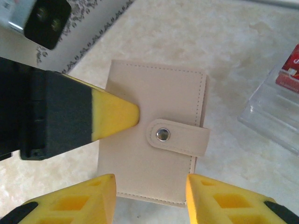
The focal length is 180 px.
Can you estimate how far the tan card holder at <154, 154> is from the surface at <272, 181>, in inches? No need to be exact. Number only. 9
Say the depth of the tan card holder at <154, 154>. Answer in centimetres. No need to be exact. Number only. 14
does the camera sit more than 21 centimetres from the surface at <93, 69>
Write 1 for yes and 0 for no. 1
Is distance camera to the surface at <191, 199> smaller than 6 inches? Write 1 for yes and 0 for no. 1
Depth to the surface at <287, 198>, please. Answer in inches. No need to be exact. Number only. 10
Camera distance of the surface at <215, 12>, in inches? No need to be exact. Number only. 18
